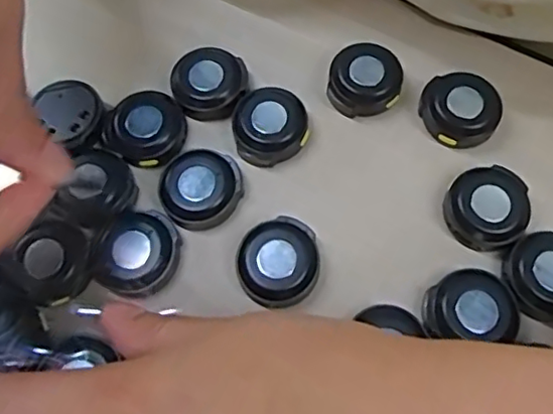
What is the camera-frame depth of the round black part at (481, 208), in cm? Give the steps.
Opposite edges: (443, 208), (531, 208)
Actual span across the view ≈ 3.2 cm
Apparent span = 531 − 443 = 88 px
Focal length ≈ 610 px
Depth = focal length × actual span / apparent span = 610 × 3.2 / 88 = 22.2 cm
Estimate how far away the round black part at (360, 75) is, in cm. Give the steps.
Opposite edges: (327, 80), (403, 80)
Actual span across the view ≈ 3.1 cm
Apparent span = 403 − 327 = 76 px
Depth = focal length × actual span / apparent span = 610 × 3.1 / 76 = 24.9 cm
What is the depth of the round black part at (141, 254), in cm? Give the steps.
Opposite edges: (91, 255), (180, 254)
Actual span across the view ≈ 3.2 cm
Apparent span = √((180 − 91)² + (255 − 254)²) = 89 px
Depth = focal length × actual span / apparent span = 610 × 3.2 / 89 = 21.9 cm
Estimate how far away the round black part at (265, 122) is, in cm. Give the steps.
Opposite edges: (270, 87), (270, 167)
Actual span across the view ≈ 3.1 cm
Apparent span = 167 − 87 = 80 px
Depth = focal length × actual span / apparent span = 610 × 3.1 / 80 = 23.6 cm
